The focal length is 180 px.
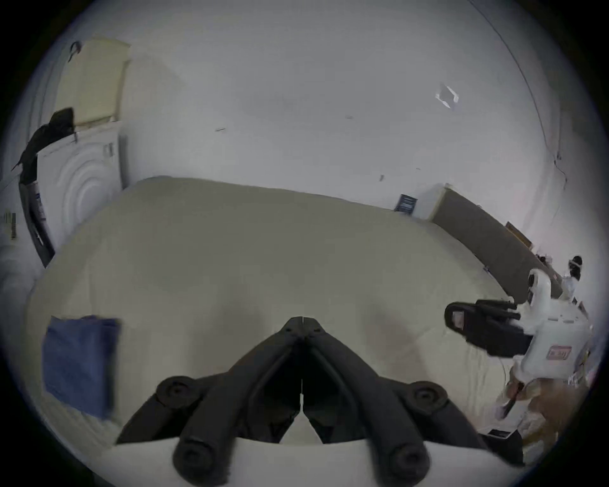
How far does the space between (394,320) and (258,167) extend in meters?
0.901

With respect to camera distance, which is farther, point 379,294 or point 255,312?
point 379,294

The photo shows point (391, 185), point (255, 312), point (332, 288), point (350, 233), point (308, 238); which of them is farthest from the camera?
point (391, 185)

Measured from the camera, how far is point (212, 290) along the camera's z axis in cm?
30.9

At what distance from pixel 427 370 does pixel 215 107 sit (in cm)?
122.5

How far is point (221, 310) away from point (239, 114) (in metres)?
0.872

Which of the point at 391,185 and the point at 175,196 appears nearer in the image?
the point at 175,196

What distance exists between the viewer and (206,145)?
2.446 feet

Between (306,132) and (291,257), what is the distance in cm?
70.5

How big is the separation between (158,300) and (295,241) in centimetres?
37.6

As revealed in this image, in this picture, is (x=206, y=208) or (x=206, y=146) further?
(x=206, y=146)

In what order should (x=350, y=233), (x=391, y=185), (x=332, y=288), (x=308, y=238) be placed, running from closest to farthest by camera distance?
(x=332, y=288) → (x=308, y=238) → (x=350, y=233) → (x=391, y=185)

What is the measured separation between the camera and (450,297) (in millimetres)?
478

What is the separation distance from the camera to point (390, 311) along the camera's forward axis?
378 mm

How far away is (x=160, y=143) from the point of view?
66.3 centimetres

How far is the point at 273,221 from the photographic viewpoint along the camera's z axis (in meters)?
0.576

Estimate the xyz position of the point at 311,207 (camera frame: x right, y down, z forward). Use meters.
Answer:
(0.030, -0.158, 0.765)

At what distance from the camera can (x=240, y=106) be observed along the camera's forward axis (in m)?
0.668

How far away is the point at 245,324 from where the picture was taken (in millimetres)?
277

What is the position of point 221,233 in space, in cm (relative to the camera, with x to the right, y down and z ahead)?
(-22.6, -2.9, 45.6)

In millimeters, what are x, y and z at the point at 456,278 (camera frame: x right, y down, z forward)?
(655, 147, 587)

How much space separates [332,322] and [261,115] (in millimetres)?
913

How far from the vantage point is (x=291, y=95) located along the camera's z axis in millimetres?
679
